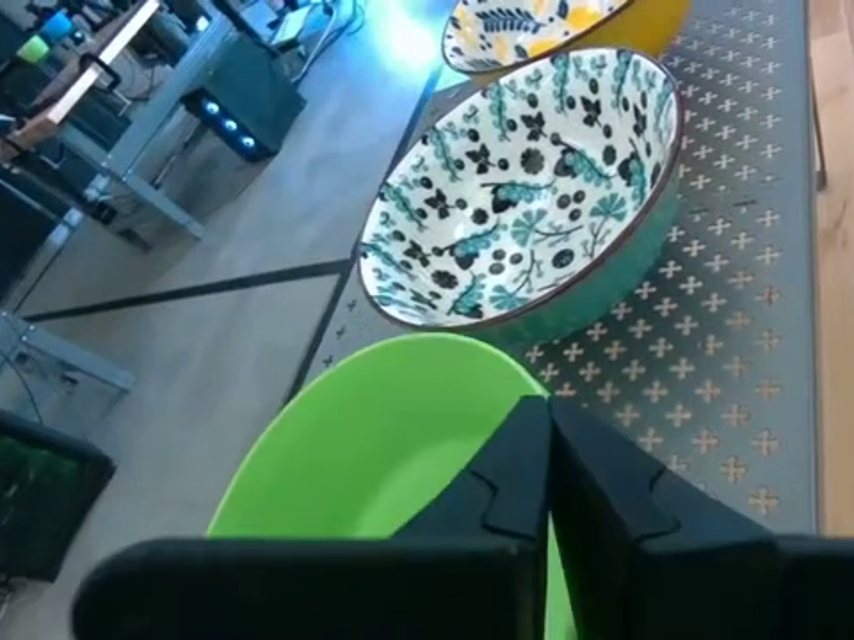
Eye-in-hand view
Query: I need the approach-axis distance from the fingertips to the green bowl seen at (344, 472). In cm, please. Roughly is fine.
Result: 6 centimetres
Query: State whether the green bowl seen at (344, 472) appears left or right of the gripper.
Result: Left
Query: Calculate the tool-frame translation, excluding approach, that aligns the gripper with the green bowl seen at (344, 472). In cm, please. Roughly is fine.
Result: 6 centimetres to the left, 5 centimetres down
